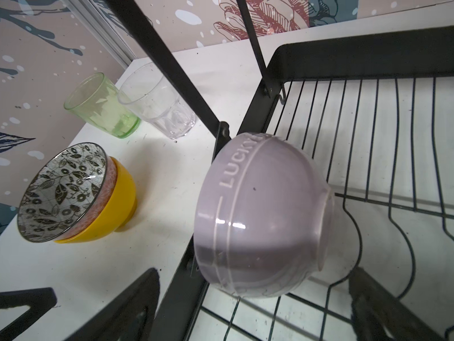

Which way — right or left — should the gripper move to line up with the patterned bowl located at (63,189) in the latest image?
left
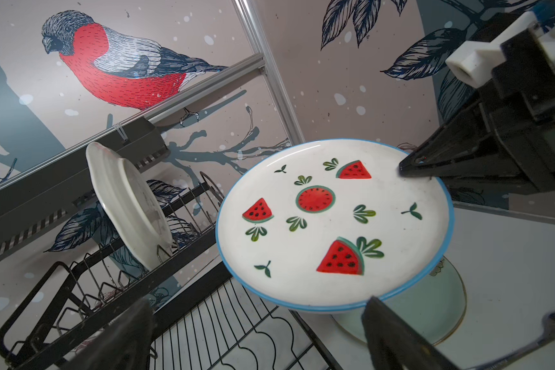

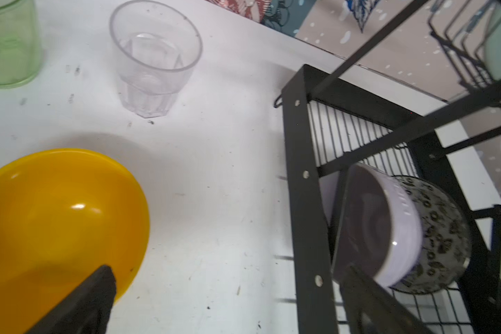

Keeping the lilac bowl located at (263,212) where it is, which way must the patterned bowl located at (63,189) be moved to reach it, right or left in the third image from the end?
right
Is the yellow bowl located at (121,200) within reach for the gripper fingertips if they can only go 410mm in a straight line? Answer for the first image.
Yes
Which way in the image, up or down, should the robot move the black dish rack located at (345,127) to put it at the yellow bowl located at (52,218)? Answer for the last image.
down
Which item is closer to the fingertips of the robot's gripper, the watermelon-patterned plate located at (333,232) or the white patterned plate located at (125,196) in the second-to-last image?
watermelon-patterned plate
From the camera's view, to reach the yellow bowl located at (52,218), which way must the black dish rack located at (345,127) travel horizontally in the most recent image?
left
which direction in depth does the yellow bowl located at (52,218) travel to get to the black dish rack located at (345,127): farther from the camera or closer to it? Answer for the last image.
farther
